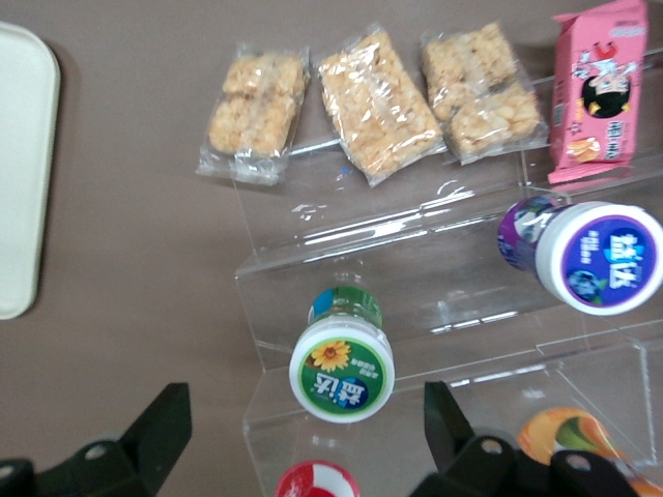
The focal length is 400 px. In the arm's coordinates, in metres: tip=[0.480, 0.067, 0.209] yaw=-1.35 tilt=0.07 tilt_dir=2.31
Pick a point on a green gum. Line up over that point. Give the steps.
Green gum: pixel (342, 368)
Going straight down, the gripper lands at: (323, 338)
Offset right in the image ≈ 0.010 m
Offset up in the image ≈ -0.016 m
Image right, in the arm's axes = (cos(yaw), sin(yaw)) = (cos(-1.35), sin(-1.35)) = (0.219, -0.976)
Image up, in the arm's axes = (-sin(yaw), cos(yaw)) = (0.976, 0.219)
Move = offset right · image right + offset up · image up = 0.010 · (0.219, -0.976) + (-0.016) · (0.976, 0.219) = (-0.013, -0.013) m
New position = tip + move = (0.480, 0.067) + (-0.013, -0.013) = (0.467, 0.054) m
Length of the move = √((-0.013)² + (-0.013)²) = 0.018 m
Lined up to begin with (within 0.02 m)? 0.018 < 0.02, so yes
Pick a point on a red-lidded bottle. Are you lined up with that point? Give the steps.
Red-lidded bottle: pixel (318, 483)
Going straight down, the gripper lands at: (323, 338)
Offset right in the image ≈ -0.005 m
Offset up in the image ≈ -0.086 m
Image right, in the arm's axes = (cos(yaw), sin(yaw)) = (cos(-1.35), sin(-1.35)) = (0.219, -0.976)
Image up, in the arm's axes = (-sin(yaw), cos(yaw)) = (0.976, 0.219)
Move = offset right · image right + offset up · image up = -0.005 · (0.219, -0.976) + (-0.086) · (0.976, 0.219) = (-0.085, -0.014) m
New position = tip + move = (0.480, 0.067) + (-0.085, -0.014) = (0.395, 0.053) m
Length of the move = √((-0.085)² + (-0.014)²) = 0.086 m
Lined up (within 0.02 m)? 0.086 ≥ 0.02, so no
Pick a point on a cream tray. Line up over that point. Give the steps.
Cream tray: pixel (21, 166)
Going straight down, the gripper lands at: (323, 338)
Offset right in the image ≈ -0.292 m
Offset up in the image ≈ 0.099 m
Image right, in the arm's axes = (cos(yaw), sin(yaw)) = (cos(-1.35), sin(-1.35)) = (0.219, -0.976)
Image up, in the arm's axes = (-sin(yaw), cos(yaw)) = (0.976, 0.219)
Move = offset right · image right + offset up · image up = -0.292 · (0.219, -0.976) + 0.099 · (0.976, 0.219) = (0.033, 0.307) m
New position = tip + move = (0.480, 0.067) + (0.033, 0.307) = (0.513, 0.374) m
Length of the move = √(0.033² + 0.307²) = 0.309 m
Lined up to begin with (within 0.02 m)? 0.309 ≥ 0.02, so no
